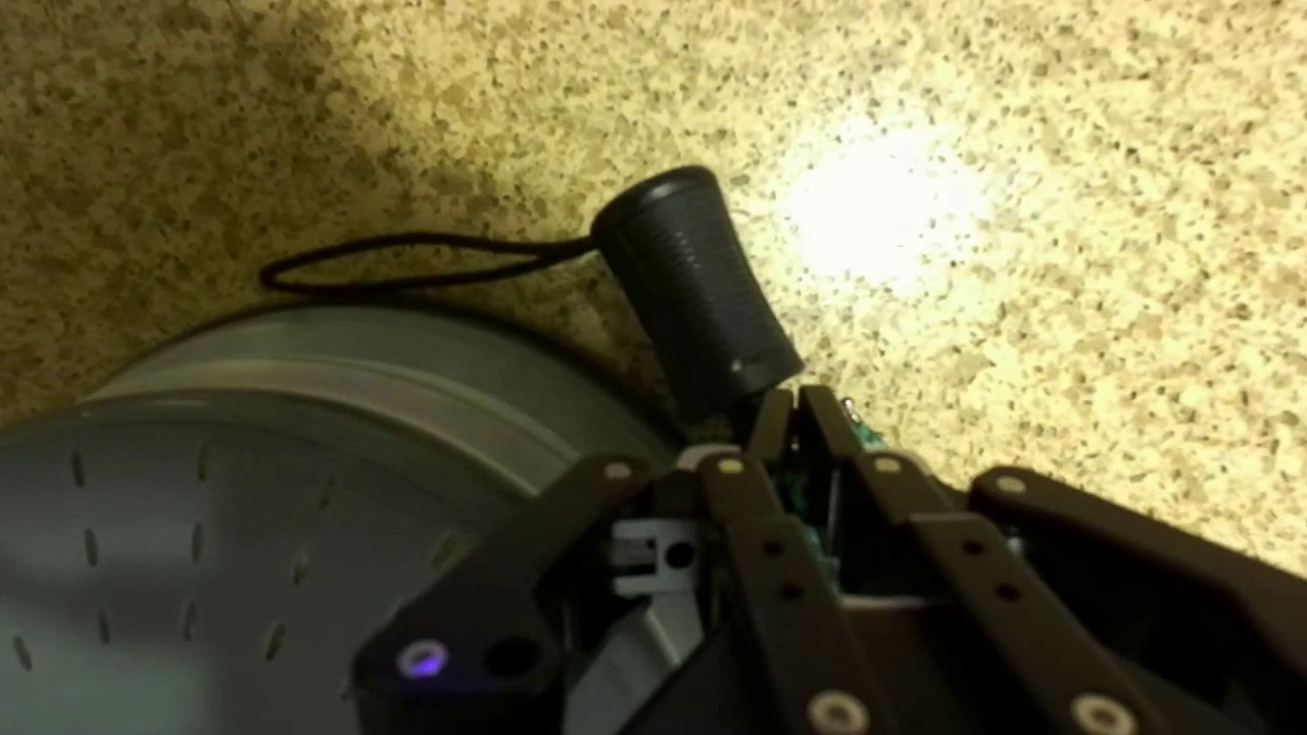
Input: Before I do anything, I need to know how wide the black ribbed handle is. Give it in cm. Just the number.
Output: 2.9
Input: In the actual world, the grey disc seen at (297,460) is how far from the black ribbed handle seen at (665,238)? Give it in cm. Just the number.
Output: 9.0
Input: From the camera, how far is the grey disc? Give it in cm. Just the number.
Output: 13.7
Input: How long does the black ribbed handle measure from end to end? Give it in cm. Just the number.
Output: 5.5
